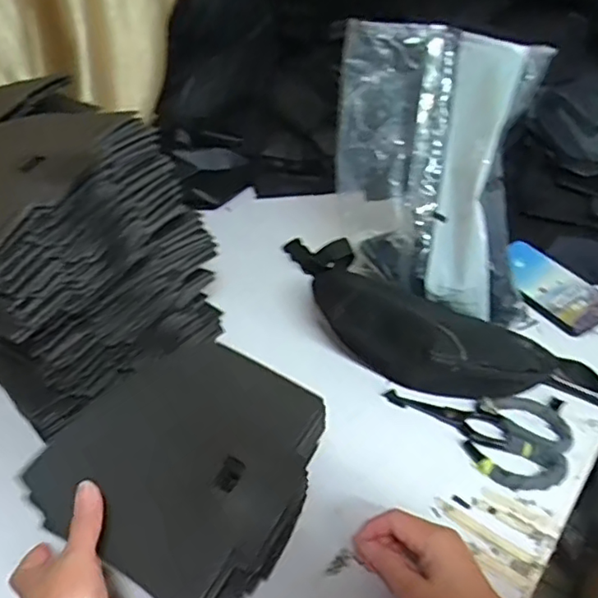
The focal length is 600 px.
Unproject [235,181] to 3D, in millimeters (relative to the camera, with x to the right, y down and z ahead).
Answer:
(-108, -200, 1012)

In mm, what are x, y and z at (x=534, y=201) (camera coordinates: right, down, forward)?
(358, -148, 911)

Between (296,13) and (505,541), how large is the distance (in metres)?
0.928

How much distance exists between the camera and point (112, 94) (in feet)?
2.948

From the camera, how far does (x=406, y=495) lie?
1.914 feet

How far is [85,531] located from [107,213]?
0.916 feet

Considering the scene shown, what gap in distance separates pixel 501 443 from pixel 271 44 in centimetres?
78.9

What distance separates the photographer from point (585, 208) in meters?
0.835

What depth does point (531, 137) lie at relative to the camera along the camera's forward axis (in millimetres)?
866

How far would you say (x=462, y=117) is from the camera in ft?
2.092

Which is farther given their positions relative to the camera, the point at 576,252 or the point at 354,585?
the point at 576,252

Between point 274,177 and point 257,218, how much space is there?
0.299 feet

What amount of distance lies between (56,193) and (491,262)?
44.8 centimetres

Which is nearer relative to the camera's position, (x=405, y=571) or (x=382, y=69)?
(x=405, y=571)

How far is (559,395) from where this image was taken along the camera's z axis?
2.108 ft

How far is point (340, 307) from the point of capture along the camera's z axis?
0.656 meters

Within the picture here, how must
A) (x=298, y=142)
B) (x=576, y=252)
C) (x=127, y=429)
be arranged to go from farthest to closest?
(x=298, y=142) > (x=576, y=252) > (x=127, y=429)

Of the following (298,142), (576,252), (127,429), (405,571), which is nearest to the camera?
(405,571)

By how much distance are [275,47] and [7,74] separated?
45.6 centimetres

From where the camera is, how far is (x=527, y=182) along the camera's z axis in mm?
899

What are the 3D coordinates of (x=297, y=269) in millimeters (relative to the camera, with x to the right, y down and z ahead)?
(-2, -42, 837)

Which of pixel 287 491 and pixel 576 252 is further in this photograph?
pixel 576 252

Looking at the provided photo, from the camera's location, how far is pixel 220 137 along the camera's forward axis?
105.6cm
